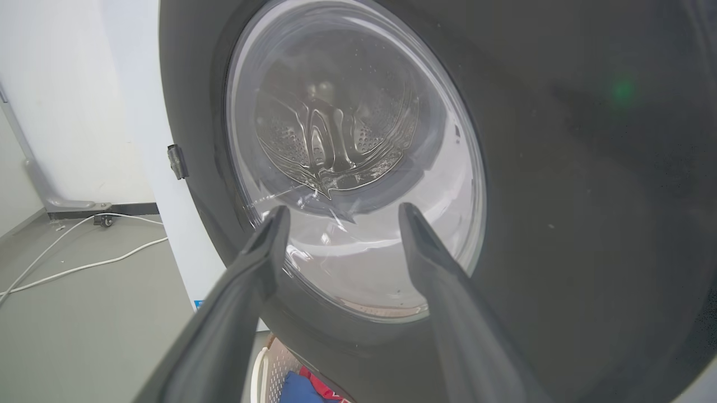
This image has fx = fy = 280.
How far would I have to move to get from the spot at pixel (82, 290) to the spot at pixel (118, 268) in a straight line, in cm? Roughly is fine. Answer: 10 cm
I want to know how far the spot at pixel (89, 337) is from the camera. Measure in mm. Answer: 610 mm
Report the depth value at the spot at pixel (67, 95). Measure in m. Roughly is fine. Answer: 0.81 m
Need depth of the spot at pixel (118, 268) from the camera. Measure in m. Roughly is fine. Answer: 0.81 m
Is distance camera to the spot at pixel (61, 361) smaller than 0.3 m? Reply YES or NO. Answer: NO
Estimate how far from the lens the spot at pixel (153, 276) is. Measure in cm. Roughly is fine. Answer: 79 cm
